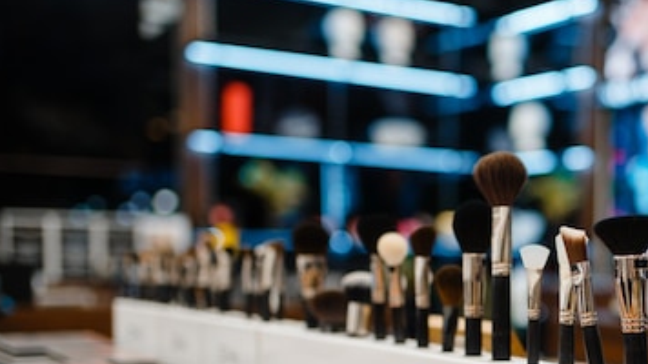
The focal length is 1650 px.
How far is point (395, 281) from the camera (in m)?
1.147
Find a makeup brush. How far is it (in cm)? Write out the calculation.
Position in the image: (501, 199)
Endpoints: (499, 151), (503, 359)
Size in the image = √((503 − 499)² + (359 − 151)²) = 208 px
Actual size ≈ 12.4 cm
Distance from the camera = focal length × actual size ÷ size in the image = 1650 × 12.4 ÷ 208 = 98.4 cm
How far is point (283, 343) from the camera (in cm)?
126.0
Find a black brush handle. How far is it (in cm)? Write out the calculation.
Position in the image: (501, 317)
Endpoints: (501, 275), (501, 359)
Size in the image = 359 − 275 = 84 px
Actual size ≈ 5.2 cm
Distance from the camera = focal length × actual size ÷ size in the image = 1650 × 5.2 ÷ 84 = 102.1 cm
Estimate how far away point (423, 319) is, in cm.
111.0
